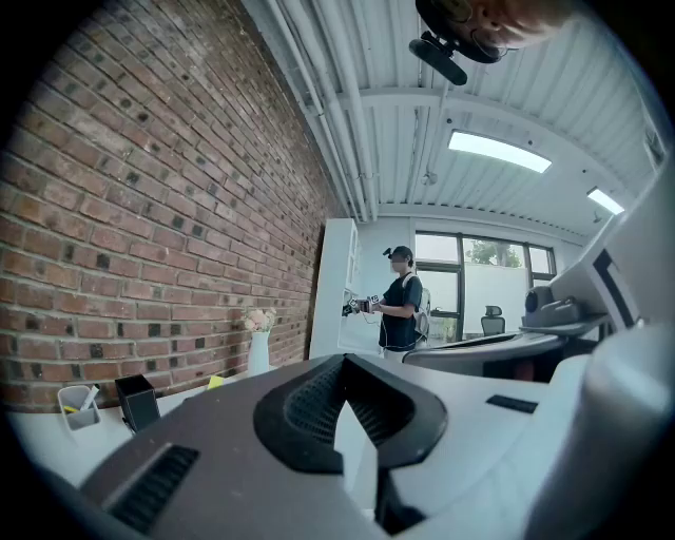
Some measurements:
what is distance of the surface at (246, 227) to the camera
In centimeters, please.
around 67.5 cm
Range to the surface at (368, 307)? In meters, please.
around 1.207 m
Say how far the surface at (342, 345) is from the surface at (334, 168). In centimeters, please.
around 181.2 cm
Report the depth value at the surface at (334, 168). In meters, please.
around 1.575 m
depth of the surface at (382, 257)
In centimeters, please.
around 252.9 cm
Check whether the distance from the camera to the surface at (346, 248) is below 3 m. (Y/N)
Y
